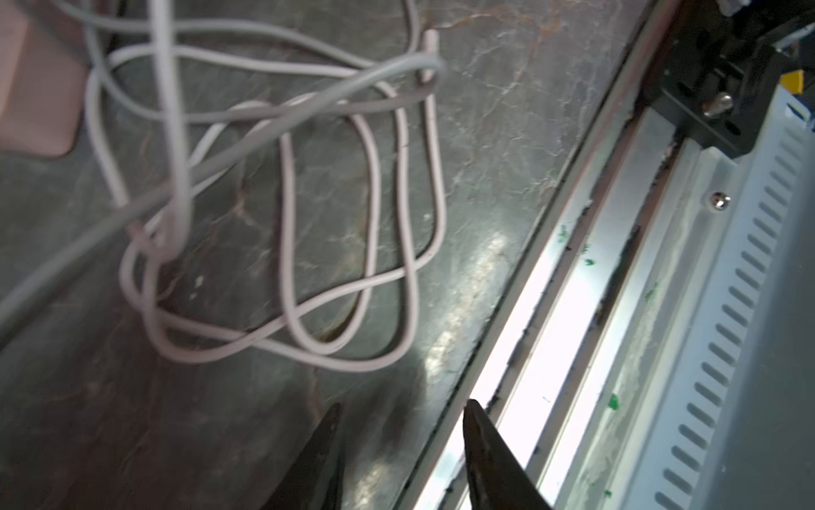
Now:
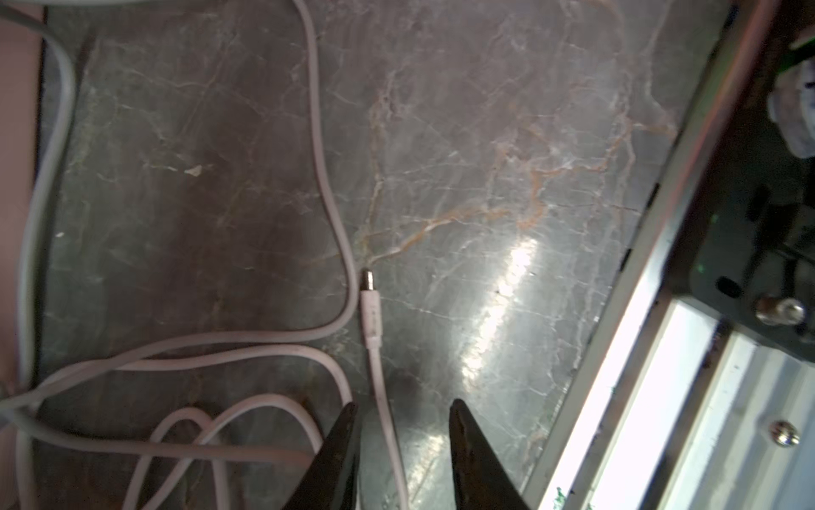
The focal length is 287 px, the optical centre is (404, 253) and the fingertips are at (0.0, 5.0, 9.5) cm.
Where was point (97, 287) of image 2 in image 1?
out of view
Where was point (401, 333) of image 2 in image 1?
[446, 88]
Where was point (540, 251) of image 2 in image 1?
[555, 52]
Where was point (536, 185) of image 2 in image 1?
[554, 7]
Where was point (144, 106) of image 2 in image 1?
out of view
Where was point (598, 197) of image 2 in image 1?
[596, 26]
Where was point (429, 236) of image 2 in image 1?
[474, 22]
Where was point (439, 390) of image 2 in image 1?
[474, 136]
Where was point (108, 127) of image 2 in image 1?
out of view
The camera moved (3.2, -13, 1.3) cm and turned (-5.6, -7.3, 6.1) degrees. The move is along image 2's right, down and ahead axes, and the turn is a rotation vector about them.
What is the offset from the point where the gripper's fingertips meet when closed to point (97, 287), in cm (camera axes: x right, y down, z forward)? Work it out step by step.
Same point in image 1: out of view, so can't triangulate
Depth ≈ 12.2 cm
Right of the camera = (x − centre x) × depth / focal length = (97 − 404) × 12.2 / 287 = -13.1 cm
Down from the camera = (y − centre y) × depth / focal length = (287 − 253) × 12.2 / 287 = 1.4 cm
From the fingertips = (right, down, depth) − fingertips = (-13.1, 1.4, 12.2) − (0.0, 5.0, 9.5) = (-13.1, -3.6, 2.7) cm
Between the fingers? no
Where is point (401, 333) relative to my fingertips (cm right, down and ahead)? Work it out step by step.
Same point in image 1: (446, 88)
Lens distortion: small
Corrected for the turn = (446, 88) rotated by (5.6, 7.3, -6.1) degrees = (467, 38)
Disparity in y = 38 − 333 = -295 px
Pixels from centre = 38 − 253 = -215 px
Depth = (focal length × move down − pixels from centre × move ahead) / disparity = (287 × (-13) − (-215) × 1.3) / (-295) = (-3731 − (-279.5)) / (-295) = -3451.5 / (-295) = 11.7 cm
Right of the camera ≈ -0.1 cm
Down from the camera ≈ 3.1 cm
From the fingertips = (right, down, depth) − fingertips = (-0.1, 3.1, 11.7) − (0.0, 5.0, 9.5) = (-0.1, -1.9, 2.2) cm
Between the fingers? no
